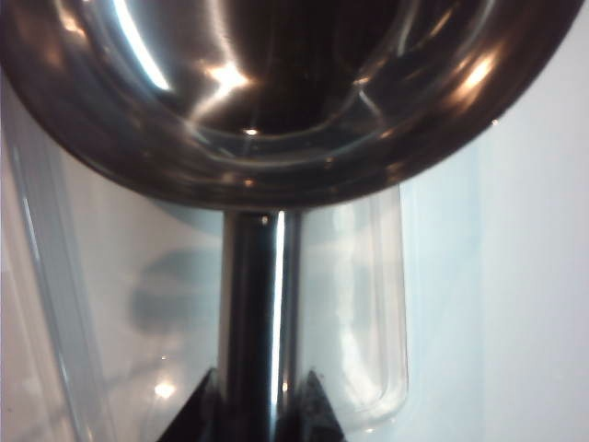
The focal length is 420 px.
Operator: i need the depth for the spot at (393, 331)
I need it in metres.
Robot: 0.160 m
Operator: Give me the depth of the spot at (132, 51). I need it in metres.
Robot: 0.113 m
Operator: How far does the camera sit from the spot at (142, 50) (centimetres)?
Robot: 11.4 cm
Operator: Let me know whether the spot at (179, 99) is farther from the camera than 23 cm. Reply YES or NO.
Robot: NO
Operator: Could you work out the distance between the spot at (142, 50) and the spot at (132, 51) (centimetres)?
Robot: 0.3 cm
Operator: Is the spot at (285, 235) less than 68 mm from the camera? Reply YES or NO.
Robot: NO
